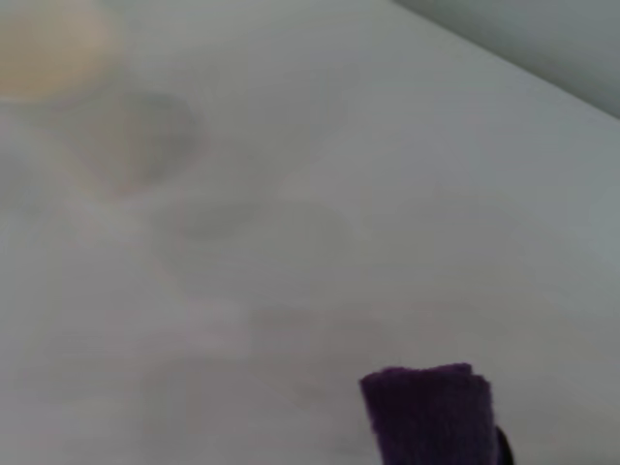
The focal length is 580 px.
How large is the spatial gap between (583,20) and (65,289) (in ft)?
1.177

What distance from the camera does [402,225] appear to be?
0.349 m

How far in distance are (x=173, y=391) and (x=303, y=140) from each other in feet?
0.578

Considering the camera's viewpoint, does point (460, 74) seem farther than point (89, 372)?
Yes

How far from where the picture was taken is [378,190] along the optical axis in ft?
1.190

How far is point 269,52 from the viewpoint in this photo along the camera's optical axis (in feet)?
1.406

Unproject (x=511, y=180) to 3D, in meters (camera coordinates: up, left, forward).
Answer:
(0.033, -0.122, 0.367)

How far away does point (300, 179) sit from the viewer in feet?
1.202

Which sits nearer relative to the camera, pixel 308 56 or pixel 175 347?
pixel 175 347

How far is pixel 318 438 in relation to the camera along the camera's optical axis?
28.6 cm

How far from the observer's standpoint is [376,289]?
0.328 m

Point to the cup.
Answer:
[54,44]

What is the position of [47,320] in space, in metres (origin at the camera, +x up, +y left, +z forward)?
(-0.046, 0.144, 0.318)

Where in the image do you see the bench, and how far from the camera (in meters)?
(406, 194), 0.361 meters

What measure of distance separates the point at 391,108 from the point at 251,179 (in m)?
0.110

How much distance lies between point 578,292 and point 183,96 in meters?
0.278

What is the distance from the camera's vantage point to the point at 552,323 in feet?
1.045

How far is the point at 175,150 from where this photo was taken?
0.377 m
